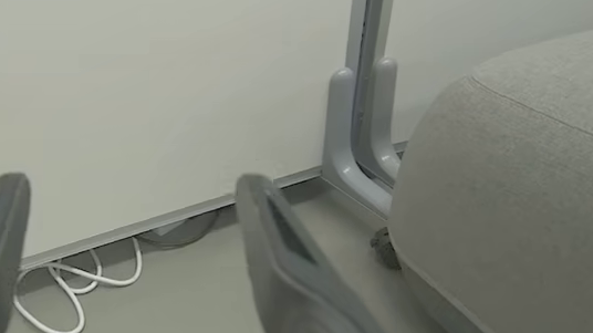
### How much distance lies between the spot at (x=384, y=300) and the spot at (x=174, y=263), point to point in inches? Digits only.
11.8

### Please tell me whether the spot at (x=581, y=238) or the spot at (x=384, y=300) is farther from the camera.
spot at (x=384, y=300)

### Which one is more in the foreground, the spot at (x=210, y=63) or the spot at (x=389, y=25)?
spot at (x=210, y=63)

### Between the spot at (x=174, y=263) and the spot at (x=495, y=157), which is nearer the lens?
spot at (x=495, y=157)

